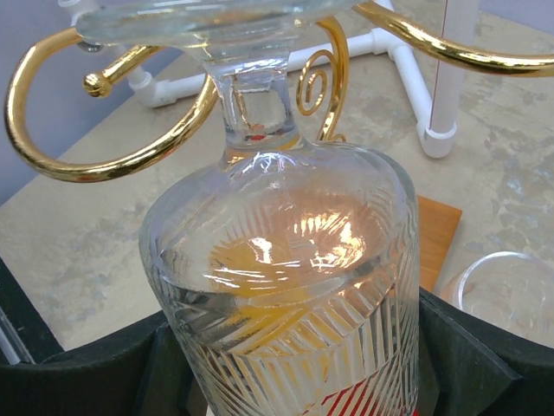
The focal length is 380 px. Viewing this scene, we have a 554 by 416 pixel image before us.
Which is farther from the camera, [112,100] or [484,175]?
[112,100]

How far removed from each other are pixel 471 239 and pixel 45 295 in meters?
0.501

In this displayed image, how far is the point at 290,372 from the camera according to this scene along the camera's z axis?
0.259ft

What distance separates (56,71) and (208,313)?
595 mm

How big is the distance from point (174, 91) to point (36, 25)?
0.583 ft

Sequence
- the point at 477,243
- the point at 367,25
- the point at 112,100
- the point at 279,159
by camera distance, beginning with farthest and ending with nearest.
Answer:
1. the point at 112,100
2. the point at 367,25
3. the point at 477,243
4. the point at 279,159

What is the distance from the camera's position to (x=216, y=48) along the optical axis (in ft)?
0.247

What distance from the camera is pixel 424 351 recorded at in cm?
9.9

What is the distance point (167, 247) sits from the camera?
8.5 cm

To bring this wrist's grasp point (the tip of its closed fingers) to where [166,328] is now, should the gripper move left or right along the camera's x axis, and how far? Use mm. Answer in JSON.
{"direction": "left", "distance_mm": 40}

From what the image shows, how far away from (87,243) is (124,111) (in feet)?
0.710

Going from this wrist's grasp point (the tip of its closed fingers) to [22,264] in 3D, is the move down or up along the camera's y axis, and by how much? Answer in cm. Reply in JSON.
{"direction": "down", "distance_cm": 4.5}

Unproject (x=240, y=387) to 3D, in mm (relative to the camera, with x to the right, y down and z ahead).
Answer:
(-8, 40, 85)

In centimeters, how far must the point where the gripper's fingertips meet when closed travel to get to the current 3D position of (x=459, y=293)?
10.2

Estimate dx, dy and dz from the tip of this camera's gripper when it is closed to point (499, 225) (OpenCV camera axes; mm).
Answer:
(221, -9, 227)

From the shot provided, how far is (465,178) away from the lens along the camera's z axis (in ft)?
1.340

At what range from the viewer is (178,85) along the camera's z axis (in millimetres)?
560

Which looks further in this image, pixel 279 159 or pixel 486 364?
pixel 279 159

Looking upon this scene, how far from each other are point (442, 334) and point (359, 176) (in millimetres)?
44

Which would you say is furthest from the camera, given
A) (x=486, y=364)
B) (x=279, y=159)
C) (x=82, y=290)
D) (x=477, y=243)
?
(x=82, y=290)

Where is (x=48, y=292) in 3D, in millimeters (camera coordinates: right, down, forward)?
(-275, 103, 483)

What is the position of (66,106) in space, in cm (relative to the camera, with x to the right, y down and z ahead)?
(-30.8, -15.0, 58.6)

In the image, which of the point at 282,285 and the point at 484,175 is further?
the point at 484,175

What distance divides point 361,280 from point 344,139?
0.414 m

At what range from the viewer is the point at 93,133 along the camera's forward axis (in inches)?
23.47

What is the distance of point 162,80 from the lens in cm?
61.2

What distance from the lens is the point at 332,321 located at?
0.247 ft
